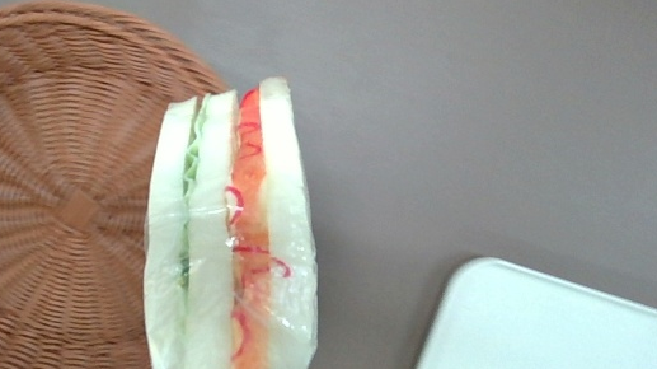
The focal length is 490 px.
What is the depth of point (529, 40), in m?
0.380
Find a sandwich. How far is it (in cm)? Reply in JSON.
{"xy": [230, 279], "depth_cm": 12.4}
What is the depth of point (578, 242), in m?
0.401
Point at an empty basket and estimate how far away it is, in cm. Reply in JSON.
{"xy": [13, 215], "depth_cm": 38.5}
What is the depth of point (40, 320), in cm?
39.4
